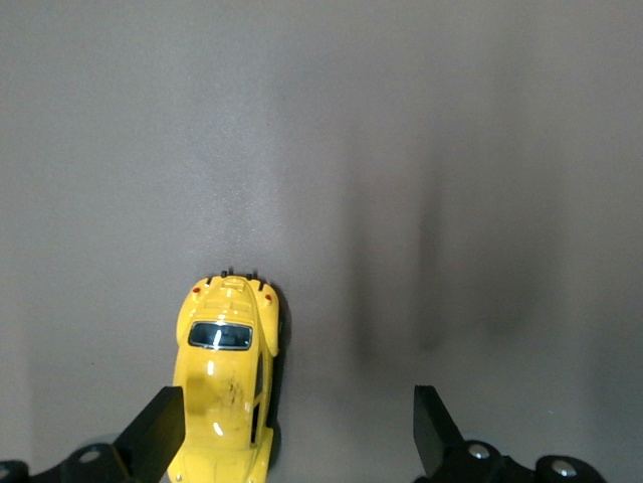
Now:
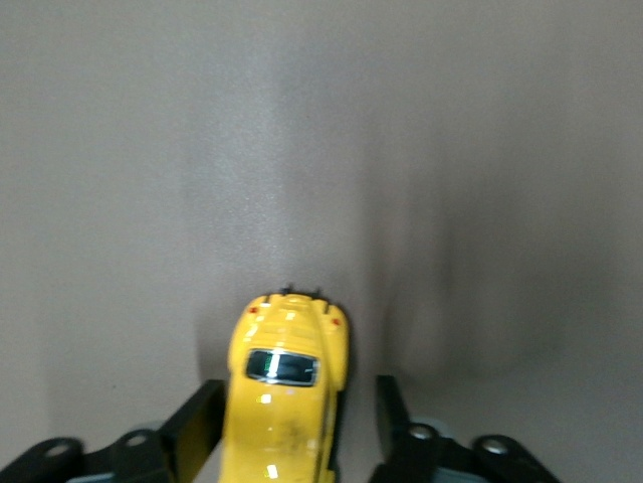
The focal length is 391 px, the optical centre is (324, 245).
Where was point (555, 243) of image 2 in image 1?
[475, 234]
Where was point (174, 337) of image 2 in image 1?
[148, 317]
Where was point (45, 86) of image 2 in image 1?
[30, 90]
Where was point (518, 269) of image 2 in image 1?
[446, 256]
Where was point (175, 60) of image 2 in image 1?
[151, 72]
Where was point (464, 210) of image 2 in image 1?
[401, 206]
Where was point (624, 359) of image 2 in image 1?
[531, 331]
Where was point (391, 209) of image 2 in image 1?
[339, 205]
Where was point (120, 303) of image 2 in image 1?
[98, 287]
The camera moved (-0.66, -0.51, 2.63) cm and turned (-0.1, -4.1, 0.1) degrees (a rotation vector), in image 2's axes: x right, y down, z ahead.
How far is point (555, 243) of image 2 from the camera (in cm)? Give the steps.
Same point in image 1: (475, 234)
Lens distortion: small
With the camera's turn undone = (475, 234) rotated by (0.1, 4.1, -0.1) degrees = (508, 233)
Shift in x = 508 - 555 = -47 px
Pixels from centre = 508 - 324 = 184 px
Depth = (focal length * move right - pixels from centre * move ahead) / shift = (391 * (-0.66) - 184 * 2.63) / (-47) = (-258.06 - 483.92) / (-47) = -741.98 / (-47) = 15.8 cm
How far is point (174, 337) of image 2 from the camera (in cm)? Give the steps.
Same point in image 1: (148, 317)
Lens distortion: small
With the camera's turn undone = (148, 317) rotated by (0.1, 4.1, -0.1) degrees = (181, 315)
Shift in y = 315 - 337 = -22 px
Pixels from centre = 315 - 245 = 70 px
Depth = (focal length * move down - pixels from centre * move ahead) / shift = (391 * (-0.51) - 70 * 2.63) / (-22) = (-199.41 - 184.1) / (-22) = -383.51 / (-22) = 17.4 cm
